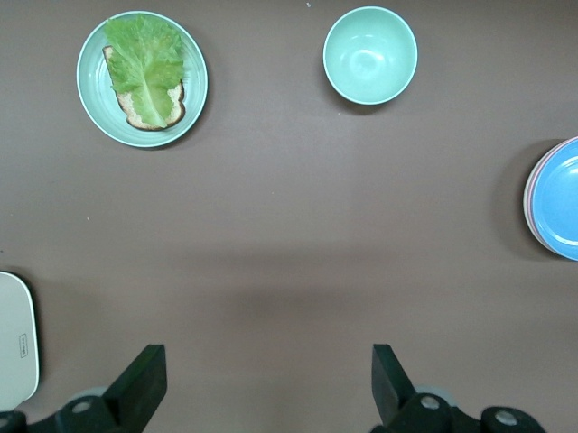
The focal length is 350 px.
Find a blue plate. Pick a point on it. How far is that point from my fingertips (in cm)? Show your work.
Where the fingertips would meet: pixel (269, 352), depth ~ 16.4 cm
Blue plate: pixel (554, 196), depth ~ 55.1 cm
Forward = object depth - fingertip depth = 55.1 - 16.4 = 38.7 cm
Right of the fingertips ~ 42.8 cm
Down from the fingertips ~ -10.1 cm
Total distance = sqrt(forward**2 + right**2 + down**2) = sqrt(38.7**2 + 42.8**2 + (-10.1)**2) = 58.6 cm
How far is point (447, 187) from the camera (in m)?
0.566
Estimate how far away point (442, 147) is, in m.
0.558
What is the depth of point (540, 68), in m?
0.542
